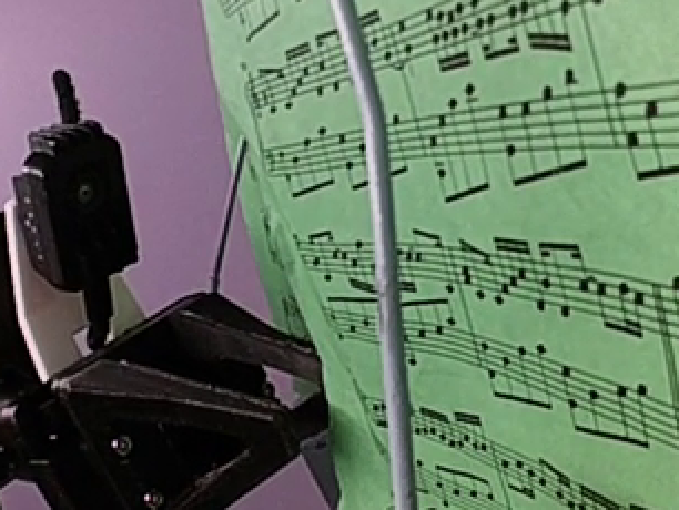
Can you see whether point (x=238, y=362) or point (x=520, y=145) is farther from the camera?

Point (x=238, y=362).

Give the range difference of point (x=165, y=437) relative to point (x=540, y=426).

Approximately 103mm.

What's the range from the camera to point (x=320, y=280)?

Approximately 217mm.

